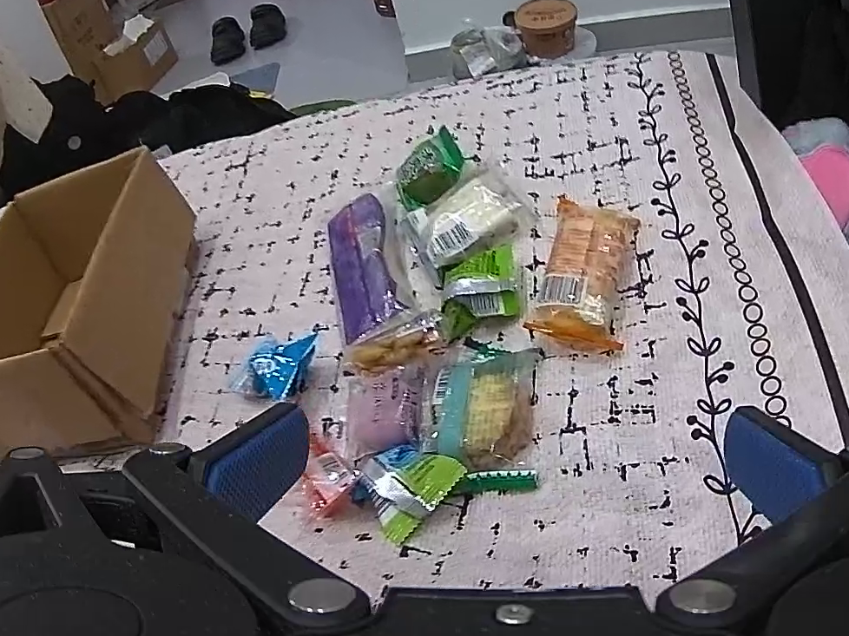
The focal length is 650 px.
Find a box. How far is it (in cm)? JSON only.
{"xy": [79, 20], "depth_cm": 166.5}
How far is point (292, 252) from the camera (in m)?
0.44
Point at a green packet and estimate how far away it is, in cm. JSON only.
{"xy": [431, 168], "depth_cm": 42.3}
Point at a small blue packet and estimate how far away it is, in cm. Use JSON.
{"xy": [277, 369], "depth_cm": 33.4}
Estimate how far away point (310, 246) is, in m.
0.44
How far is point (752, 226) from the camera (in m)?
0.36
